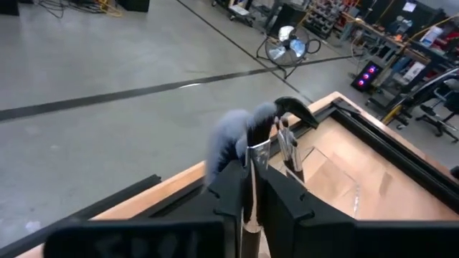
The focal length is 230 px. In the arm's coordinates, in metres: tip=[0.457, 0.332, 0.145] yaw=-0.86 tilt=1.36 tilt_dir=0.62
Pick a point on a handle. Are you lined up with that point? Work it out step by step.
Handle: pixel (249, 231)
Where the gripper would land, going straight down: (253, 171)
Offset right in the picture: about 0.004 m
Offset up in the picture: about -0.022 m
Picture right, in the arm's axes = (cos(yaw), sin(yaw)) = (cos(-0.86), sin(-0.86)) = (0.652, -0.758)
Picture up, in the arm's axes = (-sin(yaw), cos(yaw)) = (0.758, 0.652)
Move = offset right * picture right + offset up * picture up = 0.004 * (0.652, -0.758) + (-0.022) * (0.758, 0.652) = (-0.014, -0.017) m
Goal = tip + move = (0.457, 0.332) + (-0.014, -0.017) = (0.443, 0.315) m
Distance to move = sqrt((-0.014)^2 + (-0.017)^2) = 0.022 m
Lined up (within 0.02 m)? 0.022 >= 0.02, so no
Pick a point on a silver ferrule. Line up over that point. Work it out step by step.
Silver ferrule: pixel (259, 153)
Where the gripper would land, going straight down: (253, 171)
Offset right in the picture: about -0.002 m
Offset up in the picture: about -0.001 m
Picture right, in the arm's axes = (cos(yaw), sin(yaw)) = (cos(-0.86), sin(-0.86)) = (0.652, -0.758)
Picture up, in the arm's axes = (-sin(yaw), cos(yaw)) = (0.758, 0.652)
Move = offset right * picture right + offset up * picture up = -0.002 * (0.652, -0.758) + (-0.001) * (0.758, 0.652) = (-0.002, 0.001) m
Goal = tip + move = (0.457, 0.332) + (-0.002, 0.001) = (0.455, 0.333) m
Distance to move = sqrt((-0.002)^2 + 0.001^2) = 0.002 m
Lined up before the move (within 0.02 m)? 0.002 < 0.02, so yes
